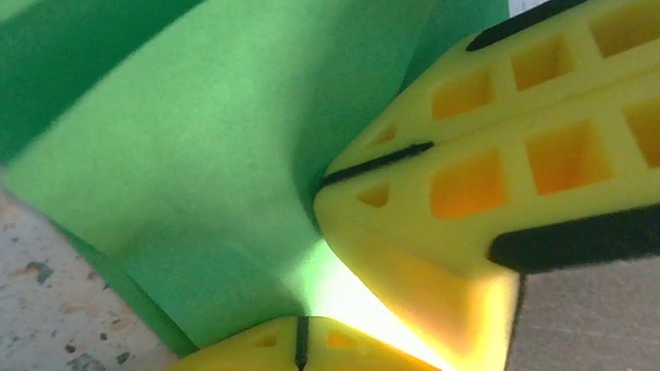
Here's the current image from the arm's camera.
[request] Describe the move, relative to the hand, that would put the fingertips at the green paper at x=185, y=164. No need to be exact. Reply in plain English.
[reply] I'd say 2 centimeters to the left, 4 centimeters up and 1 centimeter back.
